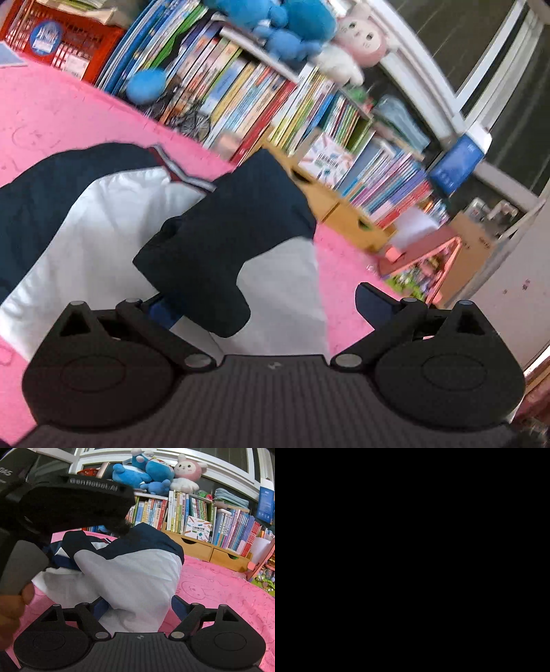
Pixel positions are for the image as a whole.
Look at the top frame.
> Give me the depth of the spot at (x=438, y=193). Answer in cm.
Looks like 69.2 cm.
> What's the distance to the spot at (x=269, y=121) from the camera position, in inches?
19.9 in, roughly.
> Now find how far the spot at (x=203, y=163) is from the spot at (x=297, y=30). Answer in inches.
That's roughly 13.9 in.
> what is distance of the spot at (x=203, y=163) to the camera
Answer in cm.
The spot at (x=203, y=163) sits about 44.9 cm away.
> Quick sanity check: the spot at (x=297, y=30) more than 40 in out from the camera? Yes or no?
no
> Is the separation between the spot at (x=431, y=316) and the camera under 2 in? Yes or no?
no
